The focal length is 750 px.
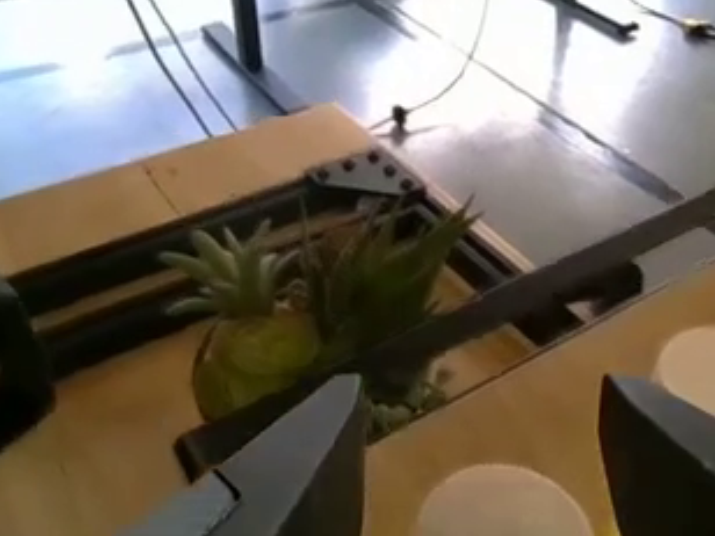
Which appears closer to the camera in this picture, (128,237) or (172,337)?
(172,337)

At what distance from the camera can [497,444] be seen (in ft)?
0.626

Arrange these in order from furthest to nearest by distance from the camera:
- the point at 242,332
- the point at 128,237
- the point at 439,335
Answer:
the point at 128,237
the point at 242,332
the point at 439,335

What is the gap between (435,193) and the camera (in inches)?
20.36

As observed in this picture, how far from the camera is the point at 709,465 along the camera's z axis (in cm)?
7.3

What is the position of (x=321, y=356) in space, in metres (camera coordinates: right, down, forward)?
(-0.014, 0.037, 0.316)

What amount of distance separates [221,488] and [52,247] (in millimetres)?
445

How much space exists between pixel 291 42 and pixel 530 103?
0.918 m

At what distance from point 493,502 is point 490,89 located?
8.064 ft

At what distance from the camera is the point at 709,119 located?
2269mm

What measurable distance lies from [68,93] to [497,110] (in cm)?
137.9

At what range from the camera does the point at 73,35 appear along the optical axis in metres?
2.847

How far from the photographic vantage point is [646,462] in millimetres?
86

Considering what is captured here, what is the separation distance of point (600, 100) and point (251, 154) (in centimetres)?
205.8

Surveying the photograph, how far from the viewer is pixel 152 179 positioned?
54.4 cm

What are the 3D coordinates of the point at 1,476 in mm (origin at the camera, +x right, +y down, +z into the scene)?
(-165, 97, 363)

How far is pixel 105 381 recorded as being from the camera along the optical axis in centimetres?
40.5

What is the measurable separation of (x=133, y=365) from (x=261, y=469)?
35.7cm

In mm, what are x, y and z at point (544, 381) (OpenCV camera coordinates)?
(52, 32, 205)

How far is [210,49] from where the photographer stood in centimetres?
270.9

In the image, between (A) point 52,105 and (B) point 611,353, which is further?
(A) point 52,105

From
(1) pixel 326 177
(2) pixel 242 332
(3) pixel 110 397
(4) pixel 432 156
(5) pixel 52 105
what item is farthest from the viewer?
(5) pixel 52 105

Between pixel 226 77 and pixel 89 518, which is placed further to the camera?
pixel 226 77
